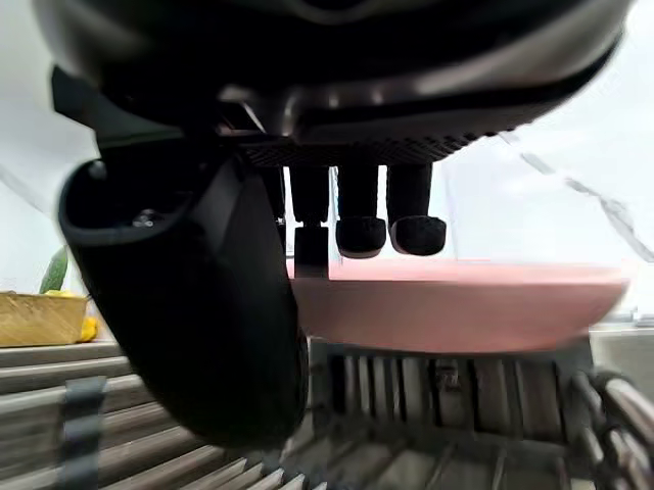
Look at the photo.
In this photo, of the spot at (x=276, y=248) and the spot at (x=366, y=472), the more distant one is the spot at (x=366, y=472).
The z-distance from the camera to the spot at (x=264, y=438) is 0.08 m.
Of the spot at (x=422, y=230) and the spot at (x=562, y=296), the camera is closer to the spot at (x=562, y=296).
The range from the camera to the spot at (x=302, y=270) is 0.13 m.
